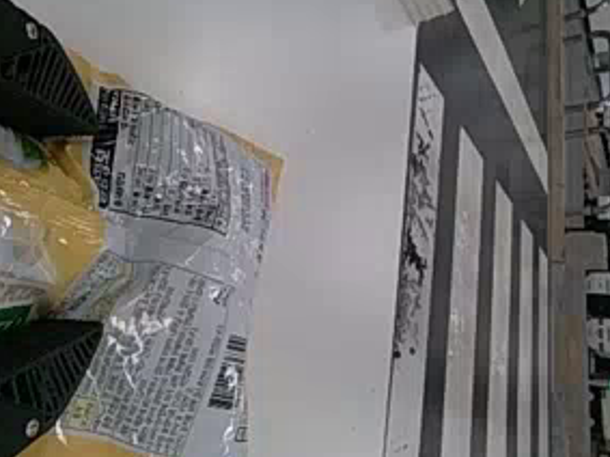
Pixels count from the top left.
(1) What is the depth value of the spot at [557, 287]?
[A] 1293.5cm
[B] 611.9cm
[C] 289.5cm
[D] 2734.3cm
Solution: B
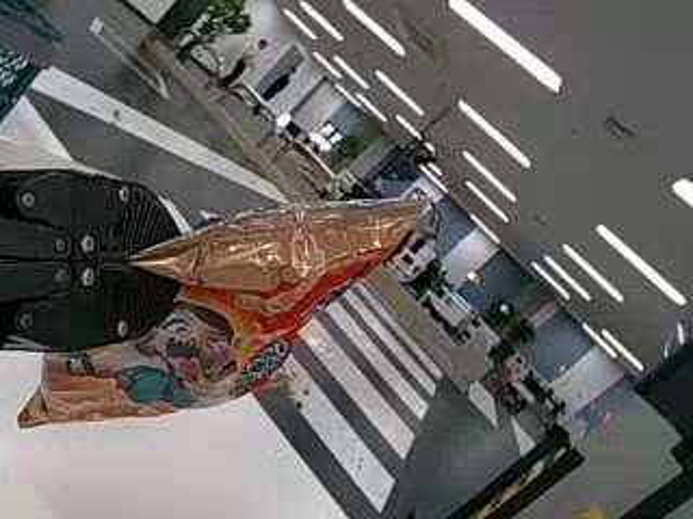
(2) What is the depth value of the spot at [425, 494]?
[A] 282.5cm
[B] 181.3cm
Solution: A
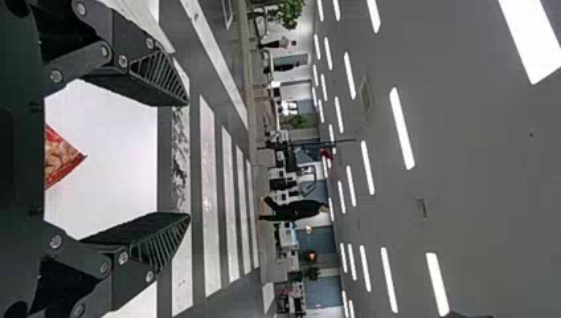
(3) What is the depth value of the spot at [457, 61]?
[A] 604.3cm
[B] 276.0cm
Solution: B
